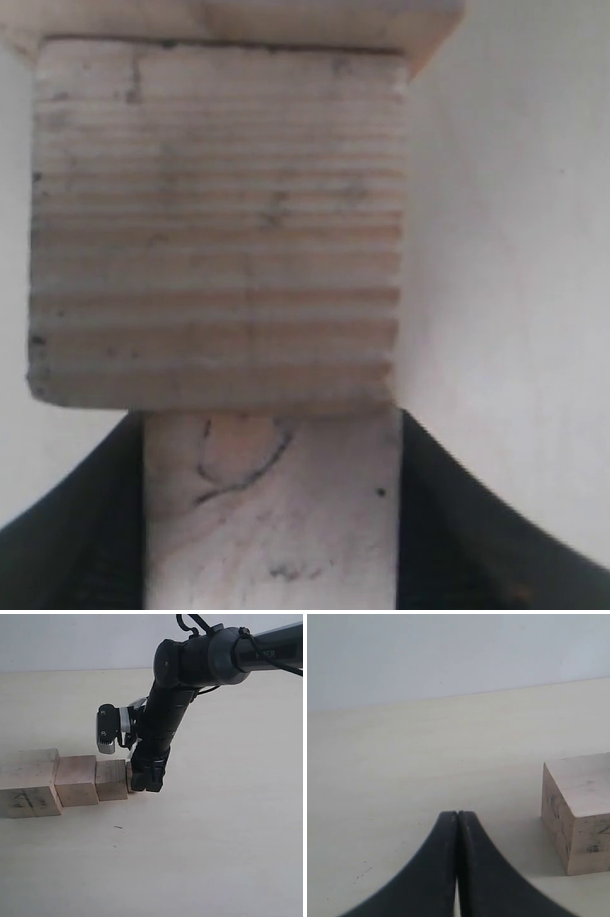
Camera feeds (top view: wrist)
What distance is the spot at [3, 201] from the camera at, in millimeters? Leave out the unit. 129
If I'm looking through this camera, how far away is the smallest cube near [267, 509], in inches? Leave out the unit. 3.8
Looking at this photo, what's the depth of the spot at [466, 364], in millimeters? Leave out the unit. 137
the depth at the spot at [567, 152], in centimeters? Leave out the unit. 13.4
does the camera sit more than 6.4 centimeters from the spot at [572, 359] Yes
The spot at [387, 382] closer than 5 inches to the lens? Yes
